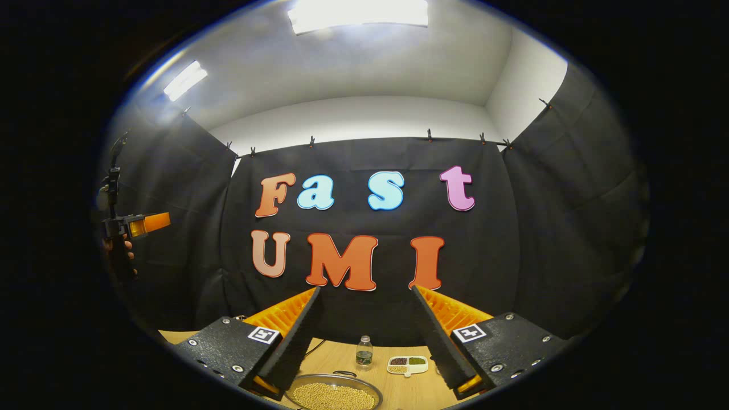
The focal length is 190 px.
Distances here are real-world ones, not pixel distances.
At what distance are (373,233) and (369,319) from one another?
47.2 centimetres

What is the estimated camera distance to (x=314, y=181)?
865mm

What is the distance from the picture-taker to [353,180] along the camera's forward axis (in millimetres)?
853

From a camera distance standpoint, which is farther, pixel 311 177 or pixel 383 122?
pixel 383 122

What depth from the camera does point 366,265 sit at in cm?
76.0

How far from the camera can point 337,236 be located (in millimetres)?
794

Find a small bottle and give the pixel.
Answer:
(364,352)

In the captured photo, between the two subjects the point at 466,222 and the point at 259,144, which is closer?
the point at 466,222

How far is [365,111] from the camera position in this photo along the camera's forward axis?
167.4 cm

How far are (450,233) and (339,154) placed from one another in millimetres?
699

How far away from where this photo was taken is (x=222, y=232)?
0.761m

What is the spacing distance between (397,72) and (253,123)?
5.856 ft

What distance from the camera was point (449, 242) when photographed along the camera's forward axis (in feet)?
2.419

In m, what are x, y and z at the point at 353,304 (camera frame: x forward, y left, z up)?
(0.728, 0.056, -0.493)

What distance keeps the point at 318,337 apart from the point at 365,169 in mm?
1010

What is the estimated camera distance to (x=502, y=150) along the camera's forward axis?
2.539ft

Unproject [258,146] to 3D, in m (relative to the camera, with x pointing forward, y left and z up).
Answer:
(1.600, 1.138, 0.761)
